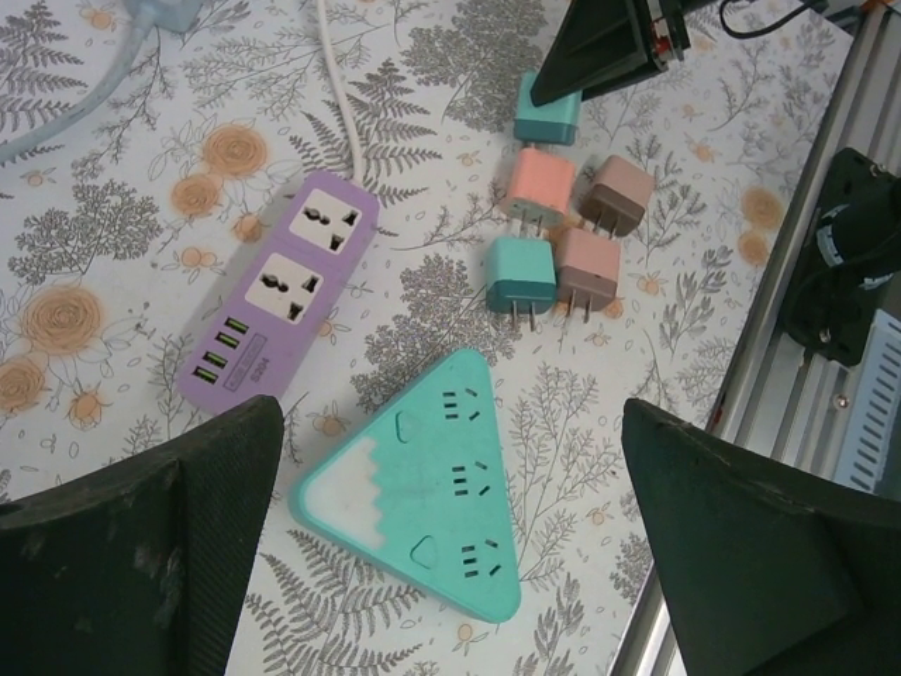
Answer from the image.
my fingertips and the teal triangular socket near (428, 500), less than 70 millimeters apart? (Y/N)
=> N
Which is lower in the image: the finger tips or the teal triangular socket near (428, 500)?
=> the teal triangular socket near (428, 500)
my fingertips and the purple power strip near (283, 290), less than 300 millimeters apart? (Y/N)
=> Y
